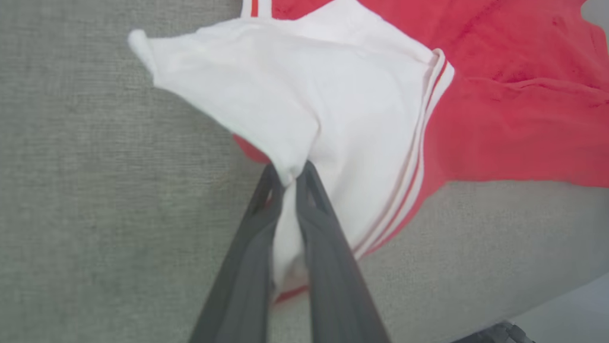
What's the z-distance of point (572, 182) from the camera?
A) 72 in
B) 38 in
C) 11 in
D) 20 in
C
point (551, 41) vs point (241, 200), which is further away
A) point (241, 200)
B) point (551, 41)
B
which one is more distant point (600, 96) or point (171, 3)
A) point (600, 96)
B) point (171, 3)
A
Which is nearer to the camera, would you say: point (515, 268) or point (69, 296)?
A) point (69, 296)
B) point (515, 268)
A
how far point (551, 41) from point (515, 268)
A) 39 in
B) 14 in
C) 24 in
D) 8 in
D
